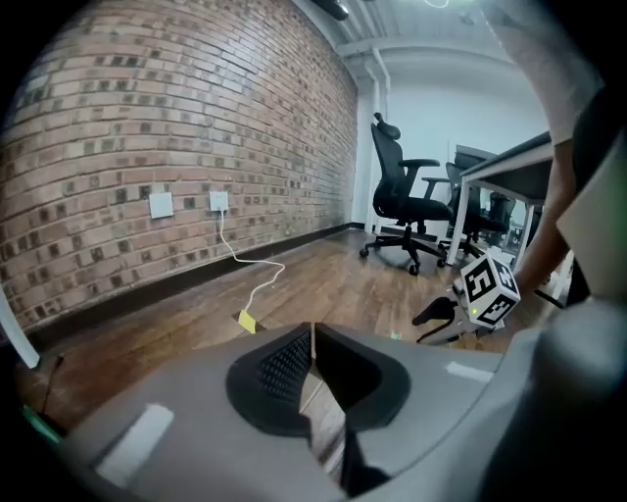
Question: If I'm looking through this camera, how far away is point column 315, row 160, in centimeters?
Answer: about 118.2 centimeters

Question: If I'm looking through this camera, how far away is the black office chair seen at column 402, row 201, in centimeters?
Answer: about 82.4 centimeters

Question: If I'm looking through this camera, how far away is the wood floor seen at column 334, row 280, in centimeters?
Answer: about 72.8 centimeters

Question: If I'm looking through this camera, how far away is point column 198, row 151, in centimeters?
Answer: about 46.4 centimeters

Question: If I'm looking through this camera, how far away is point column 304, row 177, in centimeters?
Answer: about 110.8 centimeters

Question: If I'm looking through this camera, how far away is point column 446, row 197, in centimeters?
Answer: about 151.6 centimeters

